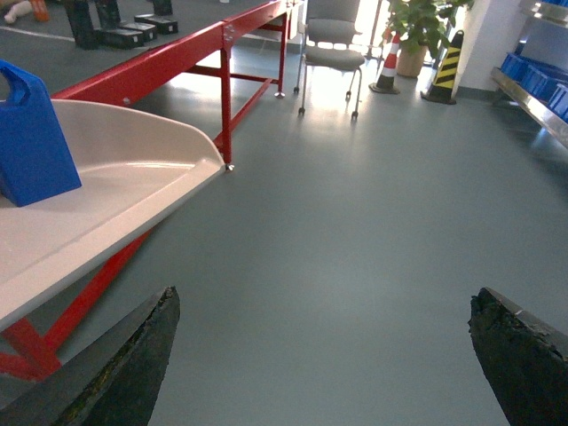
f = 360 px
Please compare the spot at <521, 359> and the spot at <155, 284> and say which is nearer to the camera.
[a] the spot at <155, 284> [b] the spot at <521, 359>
[b] the spot at <521, 359>
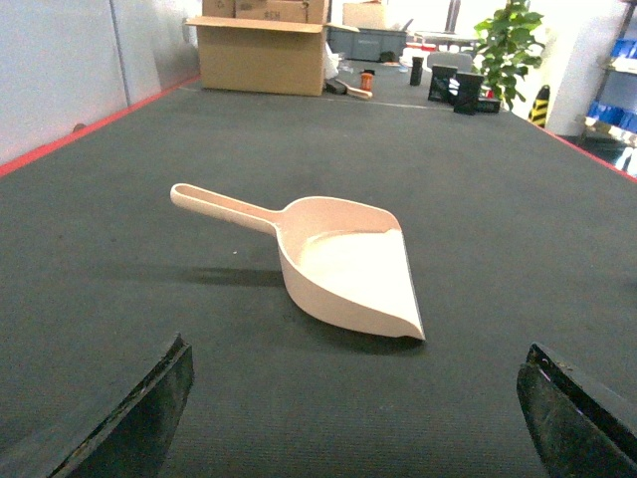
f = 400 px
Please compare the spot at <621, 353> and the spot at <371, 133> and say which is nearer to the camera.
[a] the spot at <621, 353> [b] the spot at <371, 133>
[a] the spot at <621, 353>
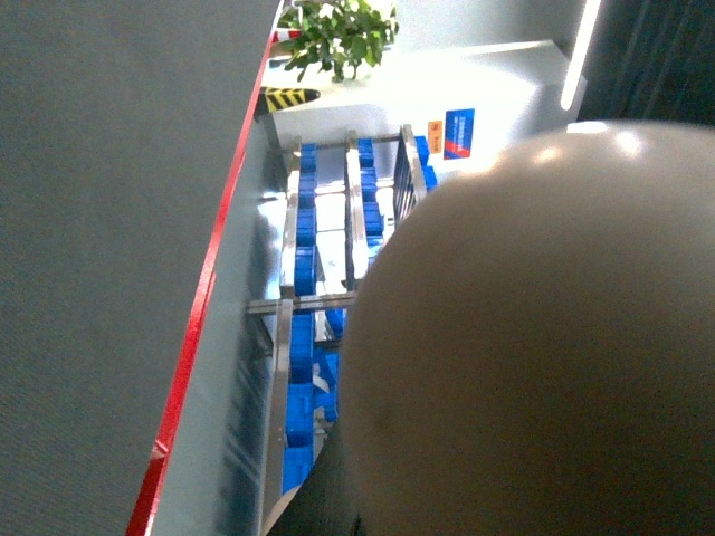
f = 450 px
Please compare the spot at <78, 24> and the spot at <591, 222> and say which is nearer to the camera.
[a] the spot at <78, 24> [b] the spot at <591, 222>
[b] the spot at <591, 222>
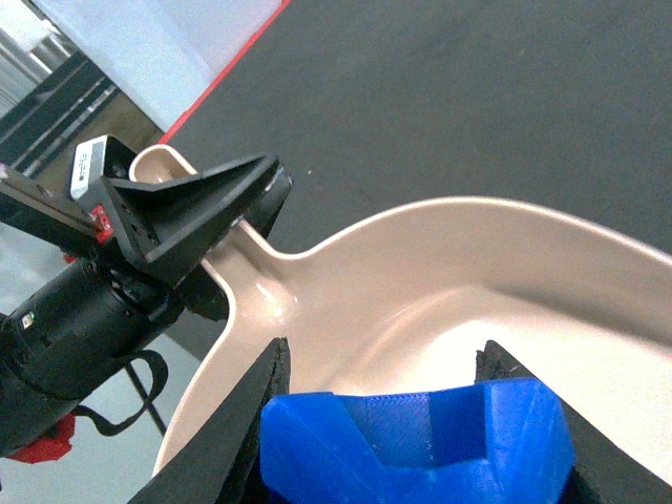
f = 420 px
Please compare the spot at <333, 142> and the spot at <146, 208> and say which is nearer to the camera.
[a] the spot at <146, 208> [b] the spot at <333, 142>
[a] the spot at <146, 208>
